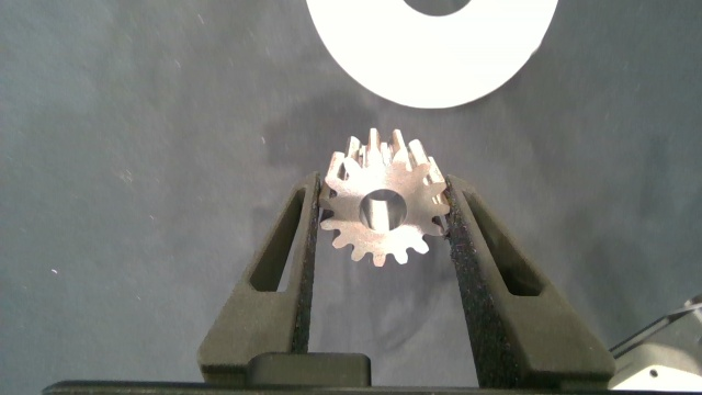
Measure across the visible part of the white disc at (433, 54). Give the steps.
Physical span ≈ 11.3 cm
Opposite edges: (330, 54), (532, 54)
Apparent span = 532 − 330 = 202 px
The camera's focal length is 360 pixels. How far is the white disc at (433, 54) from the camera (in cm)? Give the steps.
Depth = focal length × physical span ÷ apparent span = 360 × 11.3 ÷ 202 = 20.1 cm
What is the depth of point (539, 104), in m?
0.210
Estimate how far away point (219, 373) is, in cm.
6.5
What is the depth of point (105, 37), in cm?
17.5
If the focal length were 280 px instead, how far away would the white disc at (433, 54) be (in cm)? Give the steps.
Depth = focal length × physical span ÷ apparent span = 280 × 11.3 ÷ 202 = 15.7 cm
